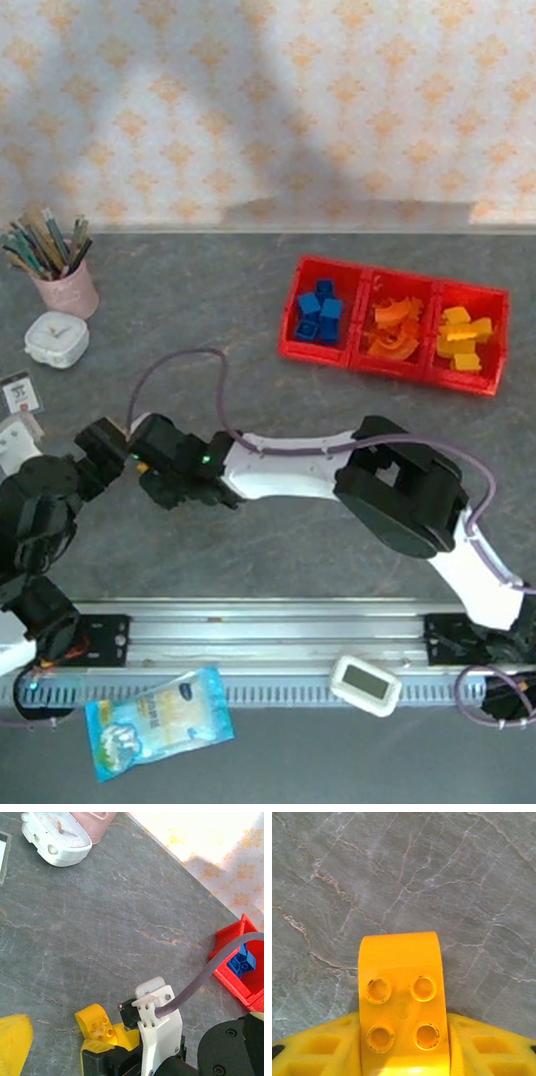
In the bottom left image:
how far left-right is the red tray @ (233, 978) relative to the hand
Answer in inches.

right: 8.0

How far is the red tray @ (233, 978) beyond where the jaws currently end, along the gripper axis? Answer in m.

0.309

